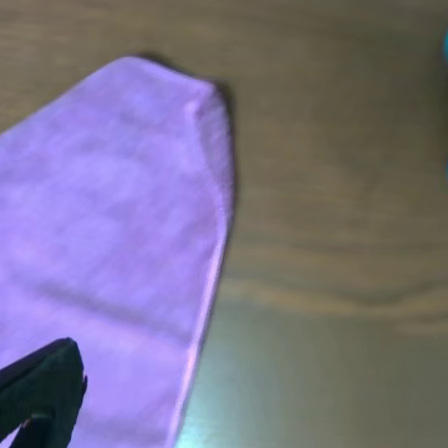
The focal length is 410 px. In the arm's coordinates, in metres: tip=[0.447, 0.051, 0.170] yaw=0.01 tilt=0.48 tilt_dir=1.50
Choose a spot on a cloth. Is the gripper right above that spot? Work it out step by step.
Cloth: pixel (55, 243)
Where the gripper would land: (261, 286)
Gap right in the image ≈ -0.138 m
Gap up in the image ≈ 0.027 m
Image right, in the arm's axes = (cos(yaw), sin(yaw)) = (cos(0.01), sin(0.01)) = (1.000, 0.010)
Image up, in the arm's axes = (-sin(yaw), cos(yaw)) = (-0.010, 1.000)
Move = gap right × image right + gap up × image up = -0.138 × (1.000, 0.010) + 0.027 × (-0.010, 1.000) = (-0.138, 0.026) m
Target = tip + move = (0.447, 0.051) + (-0.138, 0.026) = (0.309, 0.077) m
Length of the move = √((-0.138)² + 0.026²) = 0.140 m
Lined up (within 0.02 m)? 0.140 ≥ 0.02, so no
